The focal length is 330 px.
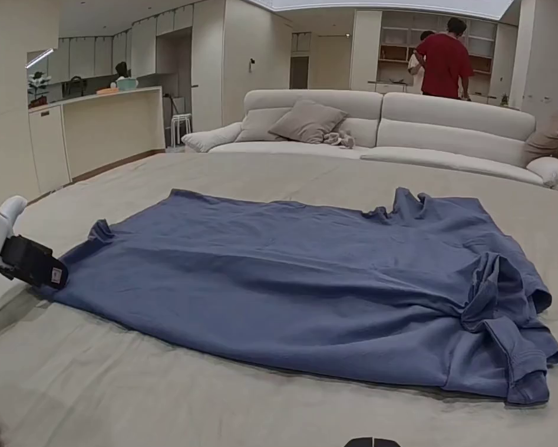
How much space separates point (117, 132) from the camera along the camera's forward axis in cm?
400.6

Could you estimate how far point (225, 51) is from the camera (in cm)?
480.7

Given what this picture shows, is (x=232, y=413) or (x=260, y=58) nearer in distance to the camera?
(x=232, y=413)

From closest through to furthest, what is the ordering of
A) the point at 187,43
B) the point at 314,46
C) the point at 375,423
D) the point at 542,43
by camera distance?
the point at 375,423 < the point at 542,43 < the point at 187,43 < the point at 314,46

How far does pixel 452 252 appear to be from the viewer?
408mm

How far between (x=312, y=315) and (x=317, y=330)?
0.91 inches

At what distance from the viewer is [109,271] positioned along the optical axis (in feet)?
1.458

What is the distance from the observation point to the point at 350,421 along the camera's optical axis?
0.203 m

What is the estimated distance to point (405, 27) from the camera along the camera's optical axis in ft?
16.357

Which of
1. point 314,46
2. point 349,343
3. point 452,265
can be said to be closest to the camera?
point 349,343

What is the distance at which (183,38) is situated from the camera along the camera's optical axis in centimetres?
527.8

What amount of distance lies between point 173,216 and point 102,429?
430 millimetres

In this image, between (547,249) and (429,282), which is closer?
(429,282)

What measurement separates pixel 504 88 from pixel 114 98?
5.673m

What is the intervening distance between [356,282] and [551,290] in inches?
10.21

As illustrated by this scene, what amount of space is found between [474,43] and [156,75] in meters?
5.308

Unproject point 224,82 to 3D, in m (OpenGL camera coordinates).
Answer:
(-0.918, 2.147, -4.966)

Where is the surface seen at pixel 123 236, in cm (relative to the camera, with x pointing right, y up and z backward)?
(-27.1, -1.0, -55.4)

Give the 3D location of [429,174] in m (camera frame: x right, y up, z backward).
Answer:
(0.422, 0.156, -0.899)

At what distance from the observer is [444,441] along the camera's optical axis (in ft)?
0.562

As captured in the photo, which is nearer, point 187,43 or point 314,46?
point 187,43

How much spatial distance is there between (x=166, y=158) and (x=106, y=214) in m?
0.702

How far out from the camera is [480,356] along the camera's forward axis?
0.228 meters
